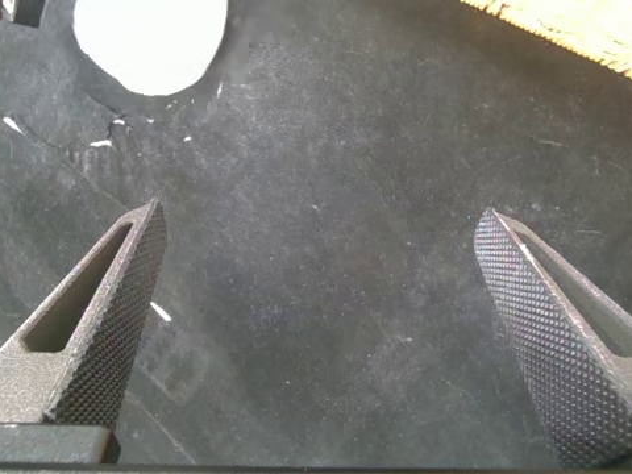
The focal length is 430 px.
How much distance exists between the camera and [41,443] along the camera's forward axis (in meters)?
0.062

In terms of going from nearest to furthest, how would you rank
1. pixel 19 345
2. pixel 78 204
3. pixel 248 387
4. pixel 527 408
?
pixel 19 345, pixel 527 408, pixel 248 387, pixel 78 204

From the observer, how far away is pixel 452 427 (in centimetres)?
23.9

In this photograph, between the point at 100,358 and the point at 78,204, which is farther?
the point at 78,204

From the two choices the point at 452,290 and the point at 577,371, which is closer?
the point at 577,371

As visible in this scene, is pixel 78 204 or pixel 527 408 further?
pixel 78 204

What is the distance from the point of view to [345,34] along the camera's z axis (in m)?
0.263

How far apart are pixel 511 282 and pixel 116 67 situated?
1.043 feet

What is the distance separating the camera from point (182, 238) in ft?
0.963

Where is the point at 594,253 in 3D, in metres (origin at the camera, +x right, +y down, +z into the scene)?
(0.139, 0.008, 0.221)

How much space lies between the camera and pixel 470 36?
0.792ft

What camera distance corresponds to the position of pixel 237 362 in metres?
0.279

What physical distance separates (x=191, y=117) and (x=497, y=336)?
0.236m

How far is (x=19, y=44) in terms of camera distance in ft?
1.129

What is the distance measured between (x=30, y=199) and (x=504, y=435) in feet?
1.236

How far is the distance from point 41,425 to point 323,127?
0.228 meters

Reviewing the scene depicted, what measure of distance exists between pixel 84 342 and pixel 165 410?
0.245 metres

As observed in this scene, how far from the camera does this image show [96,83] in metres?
0.319

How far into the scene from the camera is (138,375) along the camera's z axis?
0.993ft

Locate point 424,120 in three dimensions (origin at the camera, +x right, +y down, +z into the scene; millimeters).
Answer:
(61, -66, 248)

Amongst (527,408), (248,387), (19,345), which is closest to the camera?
(19,345)

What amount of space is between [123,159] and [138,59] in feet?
0.244

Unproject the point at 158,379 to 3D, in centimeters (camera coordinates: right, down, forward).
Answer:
(-11.2, 10.2, 29.6)
